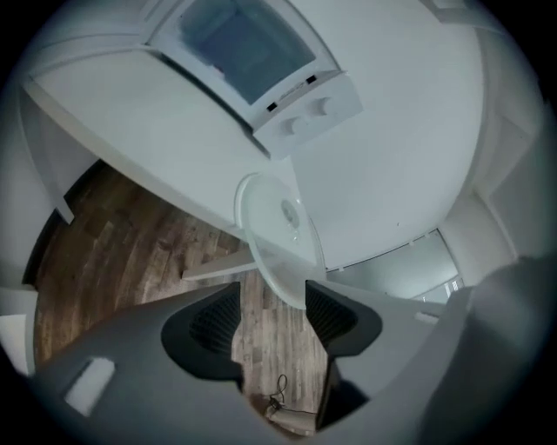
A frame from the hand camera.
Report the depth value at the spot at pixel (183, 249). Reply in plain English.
The spot at pixel (183, 249) appears at a camera distance of 73.5 cm.
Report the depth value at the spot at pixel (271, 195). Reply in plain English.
The spot at pixel (271, 195) appears at a camera distance of 23.0 cm.
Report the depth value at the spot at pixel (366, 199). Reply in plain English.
The spot at pixel (366, 199) appears at a camera distance of 95.1 cm.
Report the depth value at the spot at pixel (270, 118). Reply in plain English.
The spot at pixel (270, 118) appears at a camera distance of 23.6 cm.
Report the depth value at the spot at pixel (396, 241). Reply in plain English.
The spot at pixel (396, 241) appears at a camera distance of 167.8 cm.
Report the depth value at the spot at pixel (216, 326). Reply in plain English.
The spot at pixel (216, 326) appears at a camera distance of 6.2 cm.
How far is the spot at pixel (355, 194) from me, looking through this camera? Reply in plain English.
The spot at pixel (355, 194) lies at roughly 90.9 cm from the camera.
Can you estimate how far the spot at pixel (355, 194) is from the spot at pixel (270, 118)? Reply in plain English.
The actual distance between the spot at pixel (270, 118) and the spot at pixel (355, 194) is close to 91.2 cm.
